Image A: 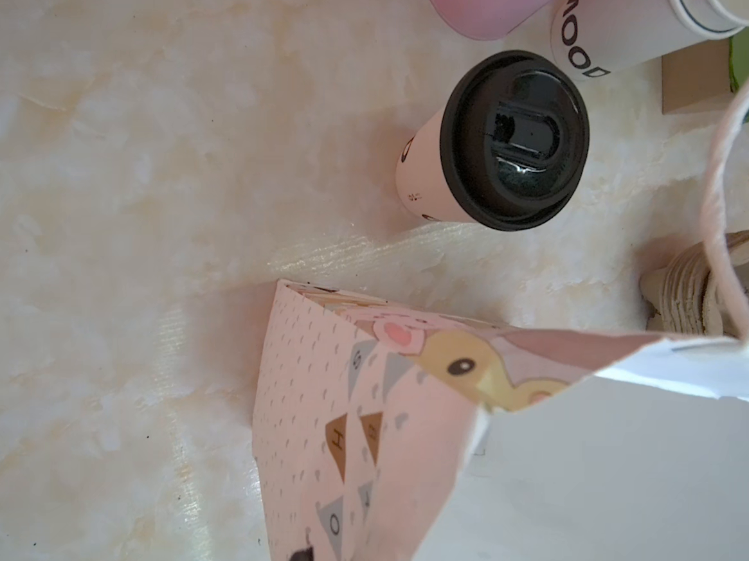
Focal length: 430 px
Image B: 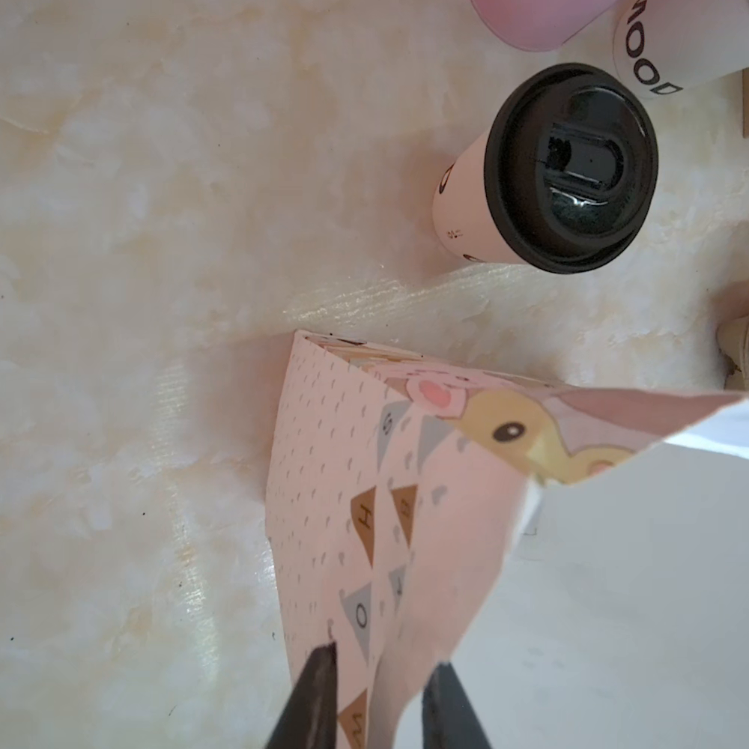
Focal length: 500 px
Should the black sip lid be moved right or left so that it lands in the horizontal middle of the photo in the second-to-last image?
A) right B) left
B
